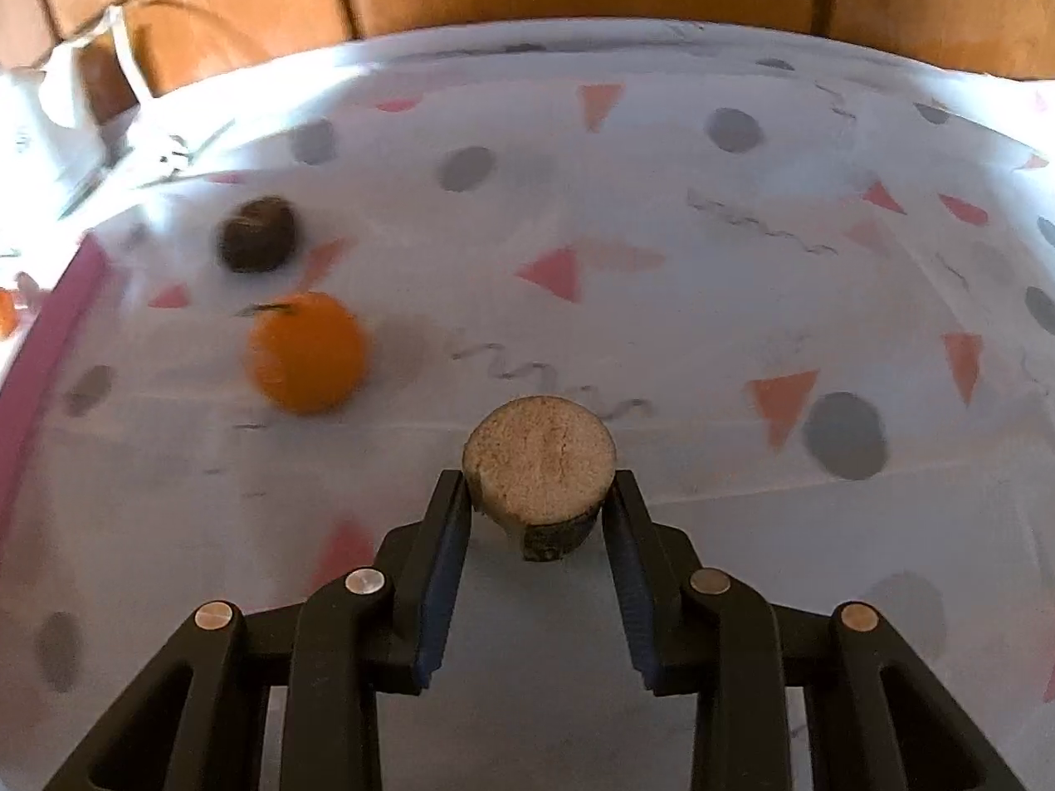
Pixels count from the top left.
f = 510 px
From this photo, how wide is the pale cut cylinder (meters)? Digits only.
=> 0.033
What's the z-distance of the dark round fruit seen at <257, 238> from the camera (meters)? Digits only.
=> 0.198
Next: the yellow-brown round fruit seen at <304, 347> or the pale cut cylinder, which is closer to the camera?
=> pale cut cylinder
Kindly provide the distance between the pale cut cylinder seen at <539, 463> and the yellow-brown round fruit seen at <304, 347>. Give it in meters. Digits only.
=> 0.083
